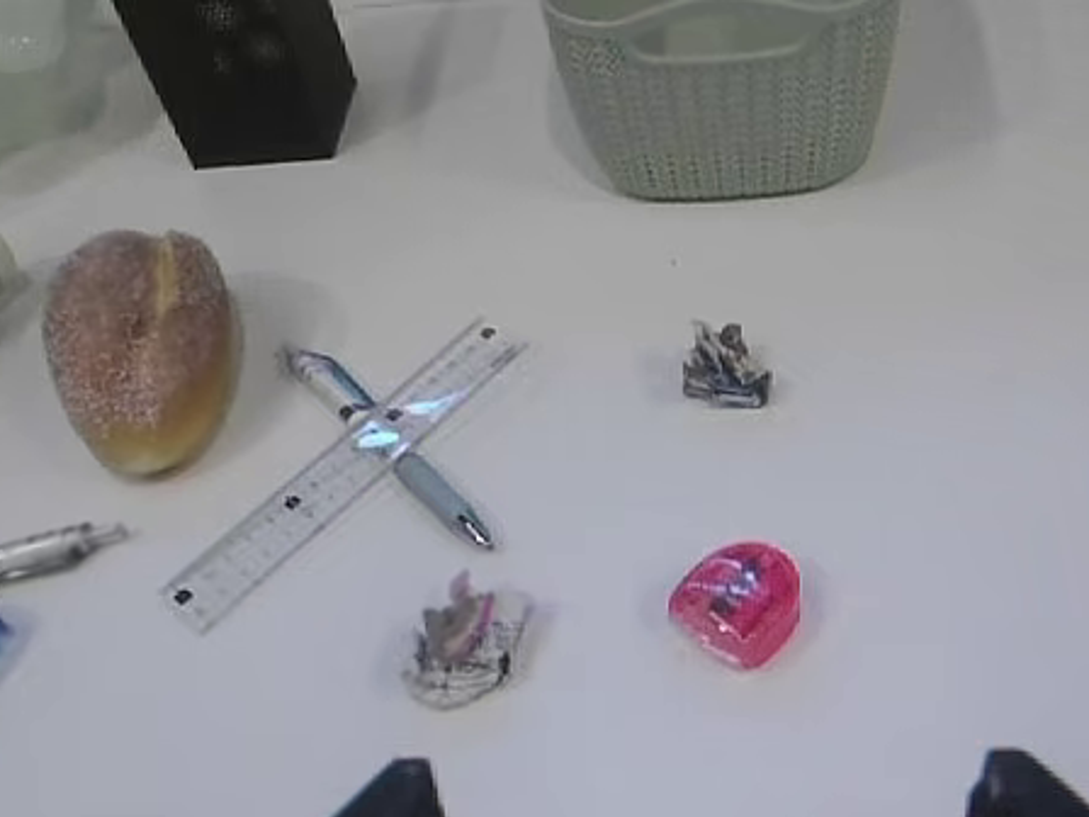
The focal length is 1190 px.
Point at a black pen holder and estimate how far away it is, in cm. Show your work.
Pixel: (251, 74)
Edges: (154, 83), (353, 83)
Size in the image = 353 - 154 = 199 px
True size ≈ 9.2 cm
Depth = focal length · true size / size in the image = 1190 · 9.2 / 199 = 55.0 cm
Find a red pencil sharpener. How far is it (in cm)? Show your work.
Pixel: (737, 601)
Edges: (706, 648), (779, 551)
Size in the image = √((779 - 706)² + (648 - 551)²) = 121 px
True size ≈ 4.1 cm
Depth = focal length · true size / size in the image = 1190 · 4.1 / 121 = 40.3 cm
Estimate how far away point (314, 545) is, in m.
0.430
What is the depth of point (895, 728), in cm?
36.6
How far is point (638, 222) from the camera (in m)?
0.534
